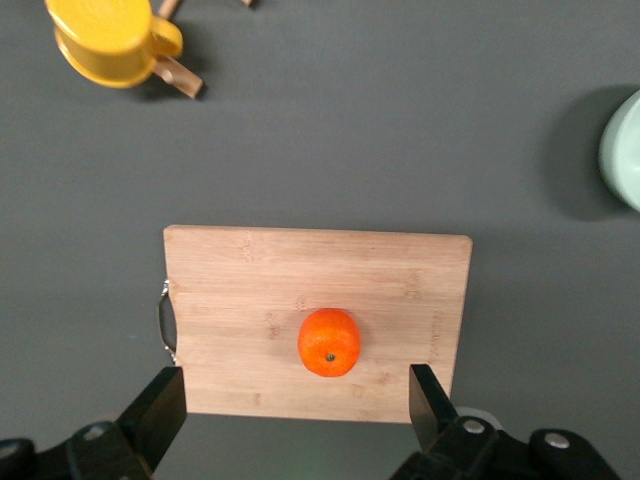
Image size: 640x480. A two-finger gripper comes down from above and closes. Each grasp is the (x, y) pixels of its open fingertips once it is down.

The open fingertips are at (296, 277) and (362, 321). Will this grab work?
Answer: No

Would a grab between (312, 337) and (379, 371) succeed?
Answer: No

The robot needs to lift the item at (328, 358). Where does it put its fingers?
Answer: [[289, 339], [368, 342]]

